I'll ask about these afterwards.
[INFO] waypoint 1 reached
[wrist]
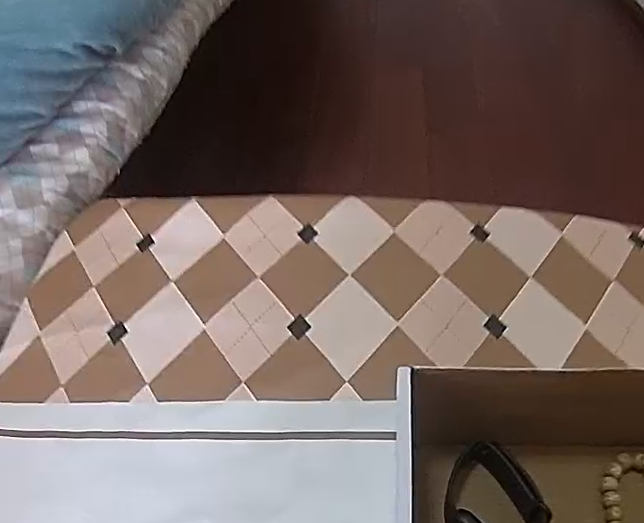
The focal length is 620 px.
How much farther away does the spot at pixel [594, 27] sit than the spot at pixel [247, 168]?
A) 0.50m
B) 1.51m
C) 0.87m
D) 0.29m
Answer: A)
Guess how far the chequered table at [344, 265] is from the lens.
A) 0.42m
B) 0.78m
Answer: A)
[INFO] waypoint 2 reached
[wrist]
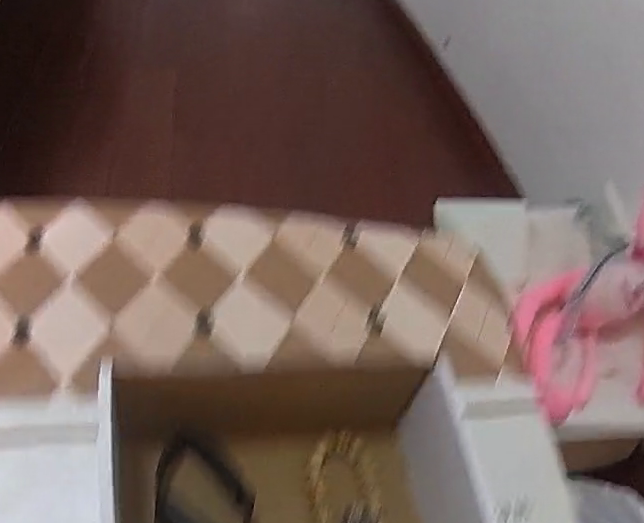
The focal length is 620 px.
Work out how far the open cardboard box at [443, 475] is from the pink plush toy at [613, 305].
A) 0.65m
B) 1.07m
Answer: A)
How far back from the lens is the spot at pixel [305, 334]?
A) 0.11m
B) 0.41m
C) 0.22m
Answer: B)
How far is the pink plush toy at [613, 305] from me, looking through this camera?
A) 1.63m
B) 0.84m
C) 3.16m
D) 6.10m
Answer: B)
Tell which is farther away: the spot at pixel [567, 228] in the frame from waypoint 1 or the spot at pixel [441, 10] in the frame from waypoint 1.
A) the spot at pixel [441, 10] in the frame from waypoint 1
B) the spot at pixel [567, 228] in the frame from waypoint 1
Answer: A)
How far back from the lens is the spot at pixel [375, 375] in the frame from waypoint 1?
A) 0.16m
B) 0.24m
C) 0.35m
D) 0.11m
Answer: C)
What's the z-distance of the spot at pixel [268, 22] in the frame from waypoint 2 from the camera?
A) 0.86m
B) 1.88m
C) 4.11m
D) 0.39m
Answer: B)
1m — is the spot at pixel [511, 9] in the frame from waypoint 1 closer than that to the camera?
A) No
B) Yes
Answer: A)
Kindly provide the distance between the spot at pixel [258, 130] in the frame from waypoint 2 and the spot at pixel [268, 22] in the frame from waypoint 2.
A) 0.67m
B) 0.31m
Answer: A)
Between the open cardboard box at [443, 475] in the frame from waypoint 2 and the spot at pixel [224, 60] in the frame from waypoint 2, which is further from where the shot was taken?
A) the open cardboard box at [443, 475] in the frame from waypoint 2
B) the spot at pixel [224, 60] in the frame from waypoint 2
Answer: B)
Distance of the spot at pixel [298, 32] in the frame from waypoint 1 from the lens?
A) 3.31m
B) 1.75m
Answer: B)
